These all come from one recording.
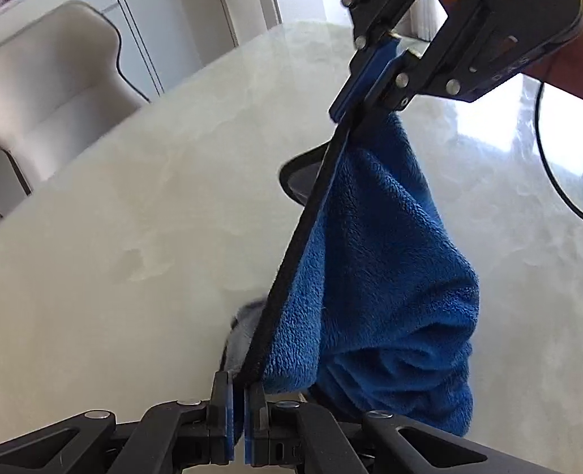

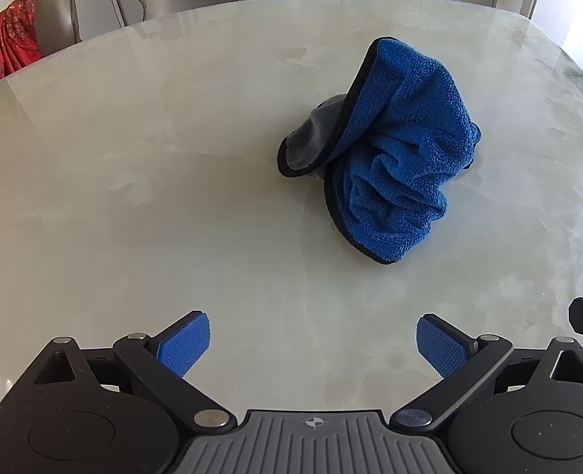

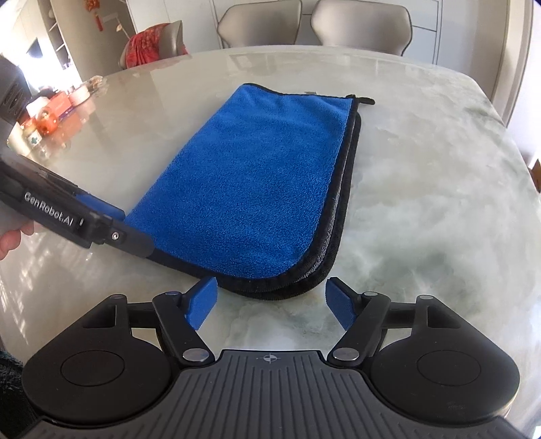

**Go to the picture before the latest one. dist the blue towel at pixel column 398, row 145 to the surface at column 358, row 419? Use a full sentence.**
The real-world distance between the blue towel at pixel column 398, row 145 and the surface at column 358, row 419 is approximately 229 millimetres.

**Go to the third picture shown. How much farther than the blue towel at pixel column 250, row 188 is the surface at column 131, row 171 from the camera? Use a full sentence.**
The depth gap between the blue towel at pixel column 250, row 188 and the farther surface at column 131, row 171 is 82 millimetres.

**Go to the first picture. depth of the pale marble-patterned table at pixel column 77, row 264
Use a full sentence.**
The pale marble-patterned table at pixel column 77, row 264 has a depth from the camera of 414 millimetres.

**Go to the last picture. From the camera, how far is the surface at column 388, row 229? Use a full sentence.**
From where the picture was taken, the surface at column 388, row 229 is about 198 millimetres away.

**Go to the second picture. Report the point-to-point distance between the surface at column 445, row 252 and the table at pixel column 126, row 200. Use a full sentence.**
The distance from the surface at column 445, row 252 to the table at pixel column 126, row 200 is 300 millimetres.

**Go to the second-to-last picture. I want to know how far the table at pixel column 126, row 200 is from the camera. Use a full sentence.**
The camera is separated from the table at pixel column 126, row 200 by 321 millimetres.

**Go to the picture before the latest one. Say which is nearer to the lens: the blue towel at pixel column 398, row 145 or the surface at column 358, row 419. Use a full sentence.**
Of the surface at column 358, row 419 and the blue towel at pixel column 398, row 145, the one nearer the lens is the surface at column 358, row 419.

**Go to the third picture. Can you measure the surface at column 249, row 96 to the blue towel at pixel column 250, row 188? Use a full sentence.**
Measured point to point, the surface at column 249, row 96 and the blue towel at pixel column 250, row 188 are 180 millimetres apart.

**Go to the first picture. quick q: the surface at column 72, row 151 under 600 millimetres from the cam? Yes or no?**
no

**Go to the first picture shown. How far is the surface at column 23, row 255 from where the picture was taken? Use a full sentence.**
From the lens, the surface at column 23, row 255 is about 443 millimetres away.

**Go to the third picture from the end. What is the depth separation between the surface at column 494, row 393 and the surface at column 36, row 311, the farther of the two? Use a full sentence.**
Behind the surface at column 494, row 393, at a greater camera distance, sits the surface at column 36, row 311, by 118 millimetres.

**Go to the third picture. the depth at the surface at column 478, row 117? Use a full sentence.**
Measured from the camera, the surface at column 478, row 117 is 294 millimetres away.

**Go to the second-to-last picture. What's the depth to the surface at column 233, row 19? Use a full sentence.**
In camera coordinates, the surface at column 233, row 19 has a depth of 520 millimetres.

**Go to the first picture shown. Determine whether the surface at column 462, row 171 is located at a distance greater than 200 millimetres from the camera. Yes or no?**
yes

